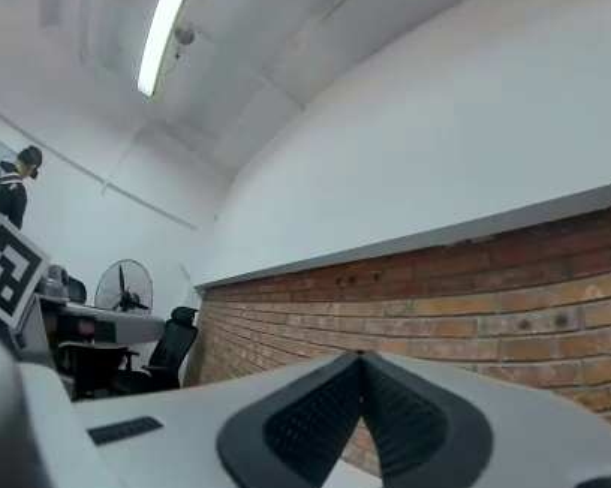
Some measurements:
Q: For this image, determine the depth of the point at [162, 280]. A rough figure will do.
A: Approximately 2.7 m.
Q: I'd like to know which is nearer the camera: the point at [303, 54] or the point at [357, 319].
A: The point at [357, 319].
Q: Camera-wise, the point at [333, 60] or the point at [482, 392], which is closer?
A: The point at [482, 392].
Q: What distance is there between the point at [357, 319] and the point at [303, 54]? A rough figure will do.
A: Approximately 2.0 m.
